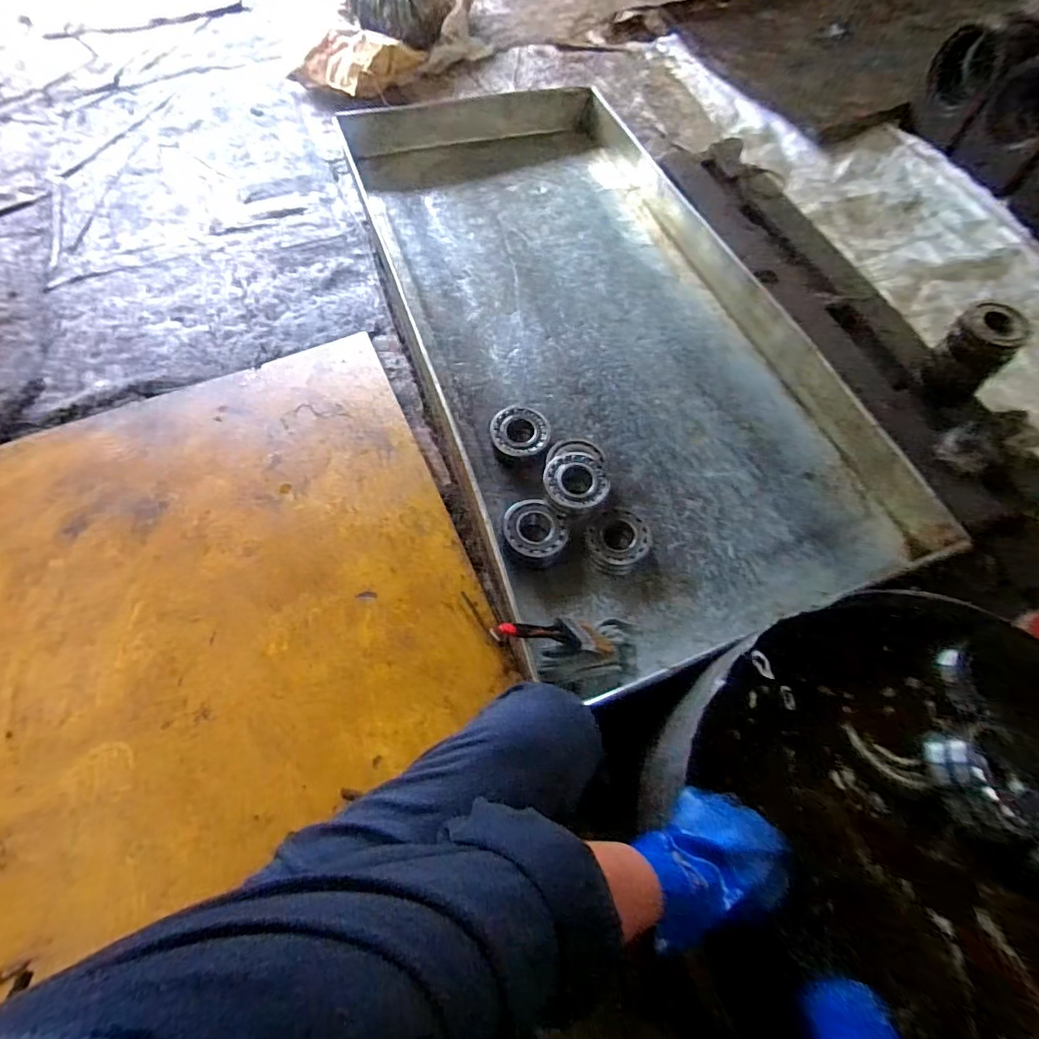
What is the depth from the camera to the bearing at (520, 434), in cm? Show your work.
Edge pixels: (488, 433), (551, 433)
True size across the view ≈ 12.0 cm
Size in the image = 551 − 488 = 63 px
Focal length ≈ 520 px
Depth = focal length × true size / size in the image = 520 × 12.0 / 63 = 99.0 cm
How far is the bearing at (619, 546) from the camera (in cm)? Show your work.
Edge pixels: (584, 542), (653, 542)
True size across the view ≈ 11.9 cm
Size in the image = 653 − 584 = 69 px
Depth = focal length × true size / size in the image = 520 × 11.9 / 69 = 89.7 cm
